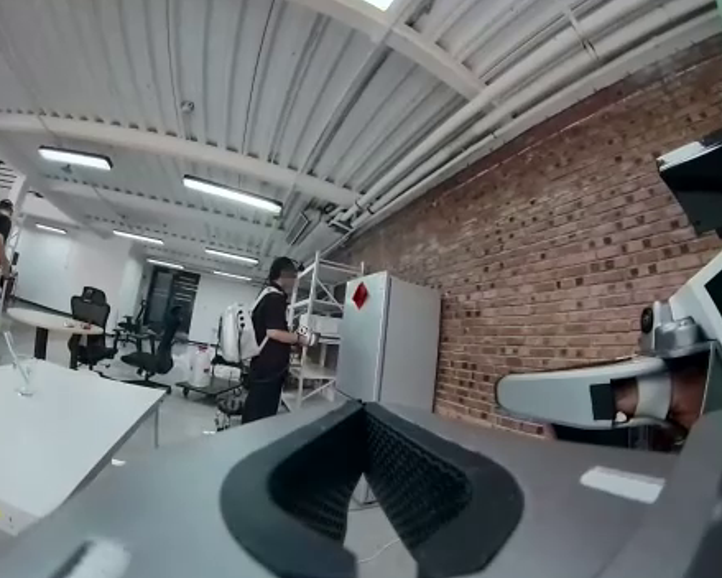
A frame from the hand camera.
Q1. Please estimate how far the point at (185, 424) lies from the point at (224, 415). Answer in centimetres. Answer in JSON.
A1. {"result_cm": 40.5}

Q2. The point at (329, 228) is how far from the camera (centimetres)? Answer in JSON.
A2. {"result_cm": 336.5}

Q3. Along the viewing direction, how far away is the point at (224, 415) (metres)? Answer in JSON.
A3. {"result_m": 2.185}

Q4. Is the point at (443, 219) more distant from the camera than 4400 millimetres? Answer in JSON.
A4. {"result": false}

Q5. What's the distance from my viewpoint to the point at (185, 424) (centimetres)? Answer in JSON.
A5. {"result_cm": 188.0}

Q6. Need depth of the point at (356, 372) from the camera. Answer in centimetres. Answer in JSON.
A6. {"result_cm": 155.3}

